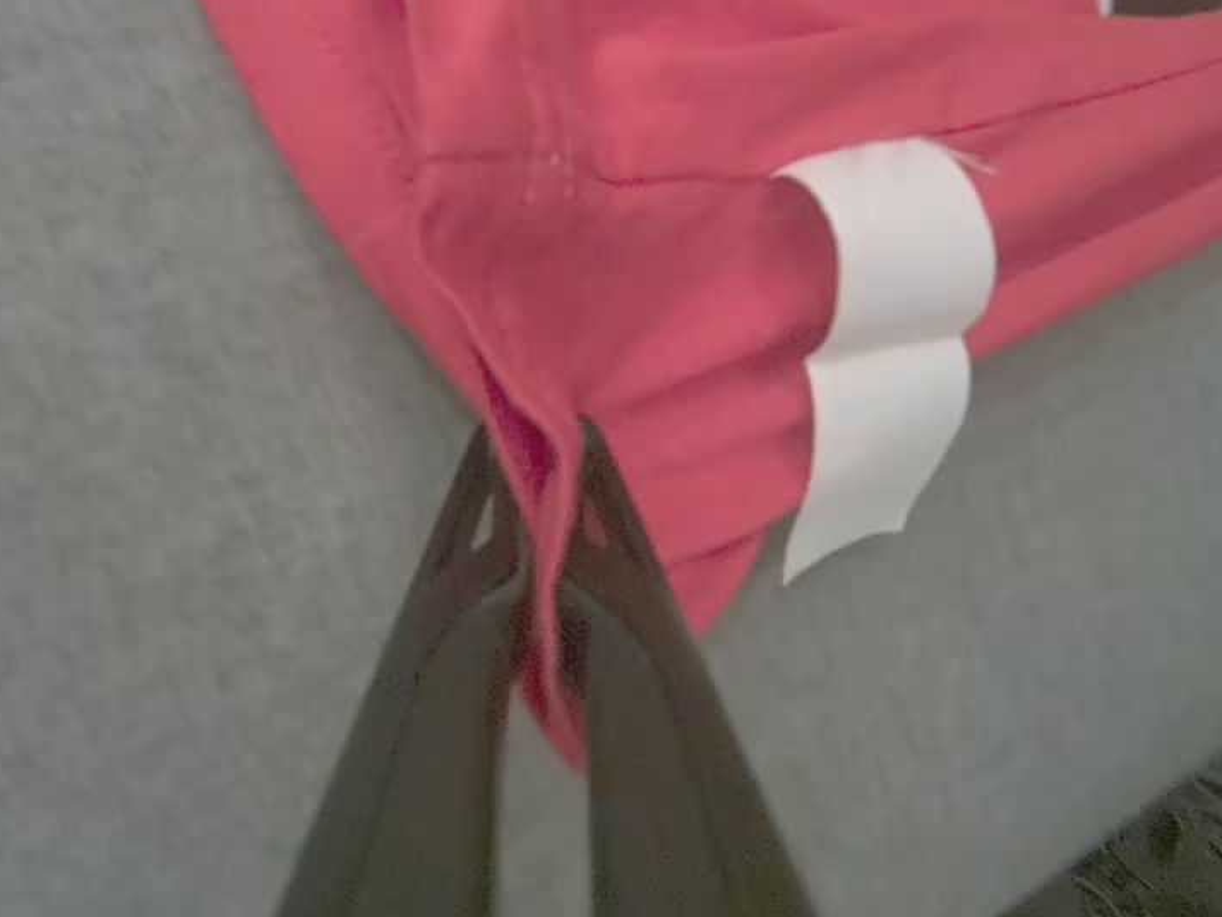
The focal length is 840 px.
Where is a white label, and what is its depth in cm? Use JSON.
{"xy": [886, 312], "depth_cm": 11.2}
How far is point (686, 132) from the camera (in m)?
0.109
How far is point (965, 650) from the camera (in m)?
0.145
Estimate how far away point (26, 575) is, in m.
0.098
